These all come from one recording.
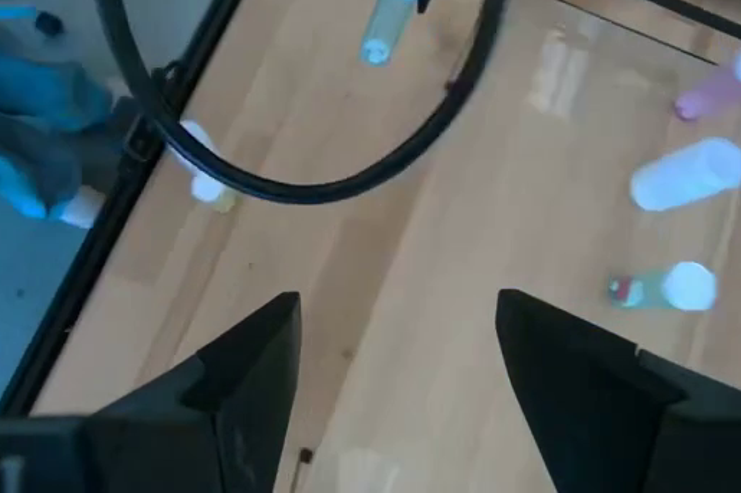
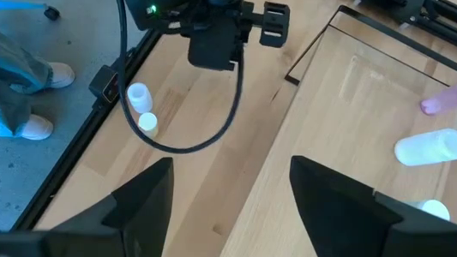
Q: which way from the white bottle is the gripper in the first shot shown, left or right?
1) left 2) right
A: 1)
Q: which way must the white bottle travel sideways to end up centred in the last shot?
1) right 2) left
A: 2)
